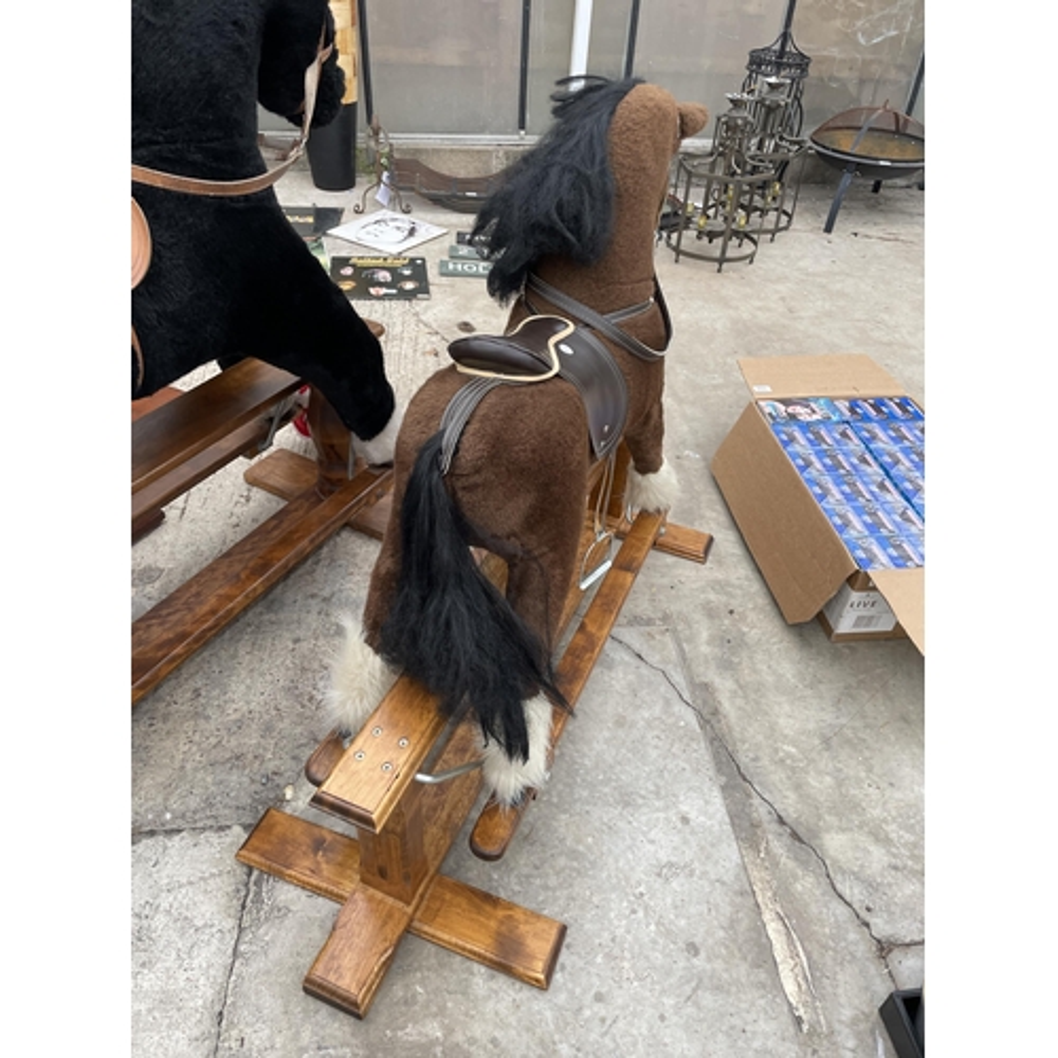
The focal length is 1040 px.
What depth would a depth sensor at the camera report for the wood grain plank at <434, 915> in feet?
about 4.7ft
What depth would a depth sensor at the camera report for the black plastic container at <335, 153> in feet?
about 11.2ft
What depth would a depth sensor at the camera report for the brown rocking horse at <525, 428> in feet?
about 4.0ft
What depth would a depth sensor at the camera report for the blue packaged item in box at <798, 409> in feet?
about 7.0ft
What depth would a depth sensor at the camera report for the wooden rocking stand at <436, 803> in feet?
about 4.9ft
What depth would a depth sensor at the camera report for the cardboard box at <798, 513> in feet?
about 6.3ft
